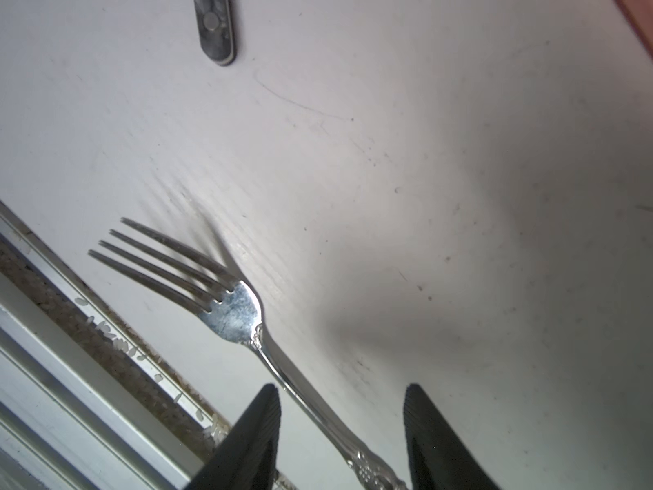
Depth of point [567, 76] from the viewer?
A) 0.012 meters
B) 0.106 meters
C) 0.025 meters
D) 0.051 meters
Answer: B
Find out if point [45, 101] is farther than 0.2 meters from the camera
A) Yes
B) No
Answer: B
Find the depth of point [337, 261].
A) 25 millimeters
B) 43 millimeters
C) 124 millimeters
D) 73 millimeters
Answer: C
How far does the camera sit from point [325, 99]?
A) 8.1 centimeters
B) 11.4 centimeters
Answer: B
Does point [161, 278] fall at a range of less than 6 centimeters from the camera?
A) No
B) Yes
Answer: A
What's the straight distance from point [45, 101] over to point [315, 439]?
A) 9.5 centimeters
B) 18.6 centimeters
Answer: B
